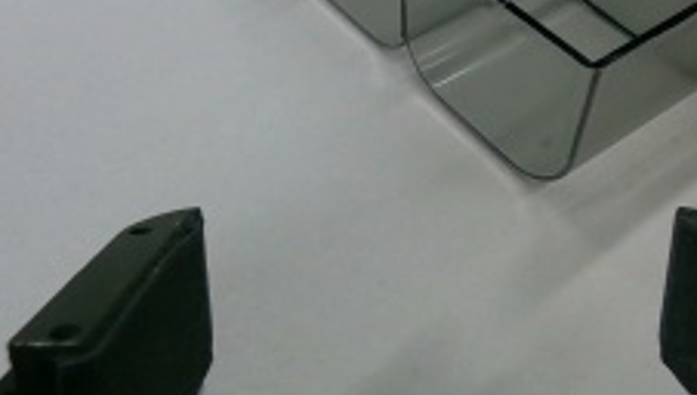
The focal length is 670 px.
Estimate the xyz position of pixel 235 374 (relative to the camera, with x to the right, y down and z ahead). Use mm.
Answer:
(-23, 37, 141)

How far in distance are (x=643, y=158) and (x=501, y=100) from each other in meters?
0.04

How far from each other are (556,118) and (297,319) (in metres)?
0.07

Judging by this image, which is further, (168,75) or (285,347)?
(168,75)

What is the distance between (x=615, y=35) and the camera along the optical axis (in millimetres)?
194

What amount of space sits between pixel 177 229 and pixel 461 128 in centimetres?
11.2

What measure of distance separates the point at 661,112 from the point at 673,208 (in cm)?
2.4

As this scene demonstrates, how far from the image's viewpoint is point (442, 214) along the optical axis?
0.16 meters

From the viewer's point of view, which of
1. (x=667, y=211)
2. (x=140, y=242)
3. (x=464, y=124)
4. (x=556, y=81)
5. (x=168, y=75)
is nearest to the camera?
(x=140, y=242)

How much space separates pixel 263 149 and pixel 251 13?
0.06 metres

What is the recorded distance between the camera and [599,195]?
0.527ft

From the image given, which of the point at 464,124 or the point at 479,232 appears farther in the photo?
the point at 464,124

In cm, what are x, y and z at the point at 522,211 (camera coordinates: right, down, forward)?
(4.2, 0.3, 16.0)

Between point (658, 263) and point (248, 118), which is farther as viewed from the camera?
point (248, 118)

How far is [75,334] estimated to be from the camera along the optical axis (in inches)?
2.44

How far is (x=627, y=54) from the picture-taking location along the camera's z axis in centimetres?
12.5

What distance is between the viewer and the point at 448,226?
15.9 centimetres

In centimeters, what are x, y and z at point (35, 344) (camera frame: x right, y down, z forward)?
(-2.8, 1.3, 6.0)

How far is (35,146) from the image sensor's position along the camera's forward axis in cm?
18.6

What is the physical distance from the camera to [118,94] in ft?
0.65

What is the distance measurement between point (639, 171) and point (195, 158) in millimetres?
114

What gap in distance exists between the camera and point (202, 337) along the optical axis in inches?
3.37

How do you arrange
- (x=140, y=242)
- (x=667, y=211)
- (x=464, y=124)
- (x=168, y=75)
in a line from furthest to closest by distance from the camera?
(x=168, y=75), (x=464, y=124), (x=667, y=211), (x=140, y=242)
